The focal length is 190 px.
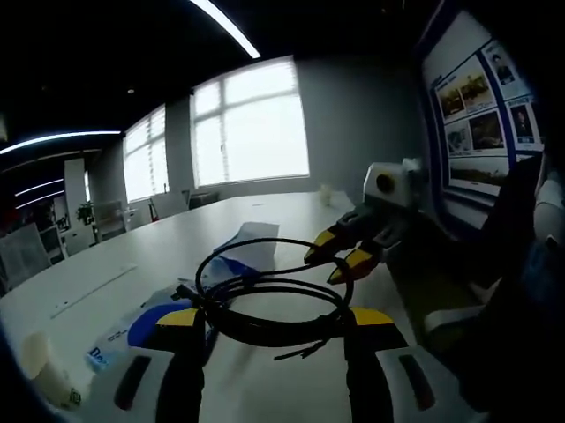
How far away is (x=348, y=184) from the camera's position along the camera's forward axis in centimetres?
206.1

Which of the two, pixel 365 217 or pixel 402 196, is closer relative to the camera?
pixel 402 196

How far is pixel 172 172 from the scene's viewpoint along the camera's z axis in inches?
114.53

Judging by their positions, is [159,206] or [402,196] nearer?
[402,196]

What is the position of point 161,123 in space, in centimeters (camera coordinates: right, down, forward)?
(-233.9, -201.5, 280.8)

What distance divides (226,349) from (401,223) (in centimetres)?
26.7

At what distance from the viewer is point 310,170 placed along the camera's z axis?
2.165 m

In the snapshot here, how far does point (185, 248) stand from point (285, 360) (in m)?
0.449

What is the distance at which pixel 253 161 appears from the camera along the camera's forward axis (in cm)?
242.6

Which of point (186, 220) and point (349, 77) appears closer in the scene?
point (186, 220)

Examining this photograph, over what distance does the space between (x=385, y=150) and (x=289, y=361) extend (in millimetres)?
2295

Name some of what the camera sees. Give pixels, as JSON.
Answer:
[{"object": "coiled black cable", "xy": [265, 304]}]

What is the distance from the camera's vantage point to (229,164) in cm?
256.0

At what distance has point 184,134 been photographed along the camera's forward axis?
2635 mm

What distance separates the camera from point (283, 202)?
1202 mm

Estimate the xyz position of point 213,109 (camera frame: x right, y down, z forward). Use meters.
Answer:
(-1.034, -1.808, 2.417)

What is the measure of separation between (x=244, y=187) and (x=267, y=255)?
7.435 ft

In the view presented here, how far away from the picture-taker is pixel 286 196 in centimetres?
153.4
